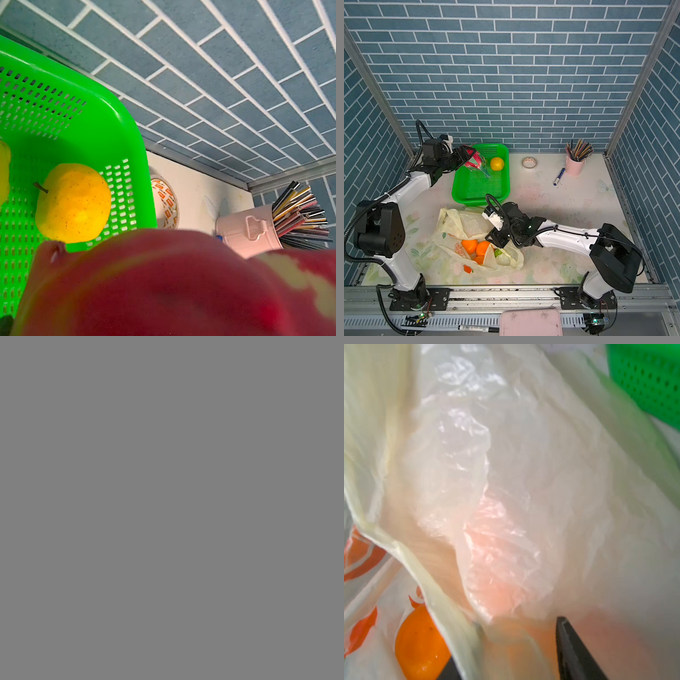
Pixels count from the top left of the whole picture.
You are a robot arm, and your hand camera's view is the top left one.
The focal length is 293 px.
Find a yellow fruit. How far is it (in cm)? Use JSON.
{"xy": [72, 202], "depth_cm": 27.5}
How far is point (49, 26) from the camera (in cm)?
31.5
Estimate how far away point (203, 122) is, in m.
0.52
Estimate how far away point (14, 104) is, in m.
0.29
